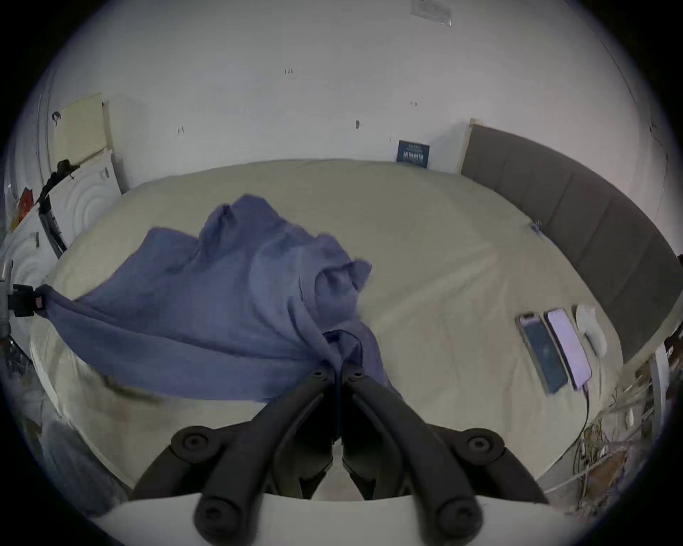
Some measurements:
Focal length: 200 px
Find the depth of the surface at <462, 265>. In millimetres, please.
about 311 mm
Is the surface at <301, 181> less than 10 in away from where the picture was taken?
no
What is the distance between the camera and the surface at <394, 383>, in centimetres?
about 18.1 cm
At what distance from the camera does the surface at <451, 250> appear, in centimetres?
about 34.2 cm
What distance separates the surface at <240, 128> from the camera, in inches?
about 30.2 in
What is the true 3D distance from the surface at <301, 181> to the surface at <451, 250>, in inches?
about 18.6 in
